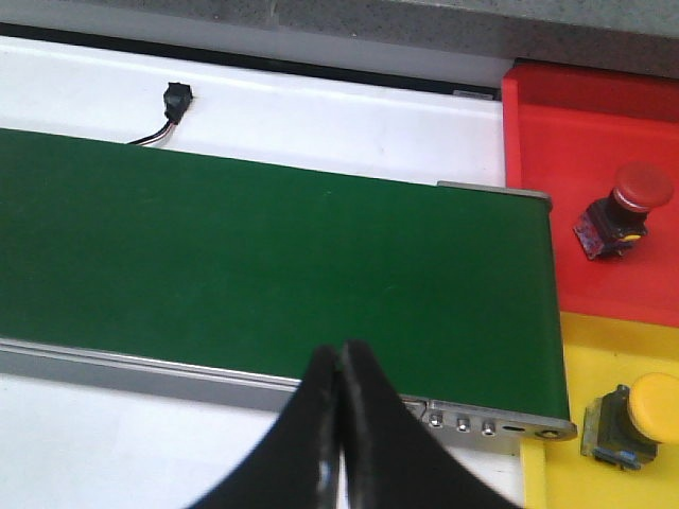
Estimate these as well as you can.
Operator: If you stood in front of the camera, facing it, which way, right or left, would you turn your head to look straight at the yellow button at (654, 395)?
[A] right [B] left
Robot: B
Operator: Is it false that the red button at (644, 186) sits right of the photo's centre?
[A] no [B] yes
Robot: A
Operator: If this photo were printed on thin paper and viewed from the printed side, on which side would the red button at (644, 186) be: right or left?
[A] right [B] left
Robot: A
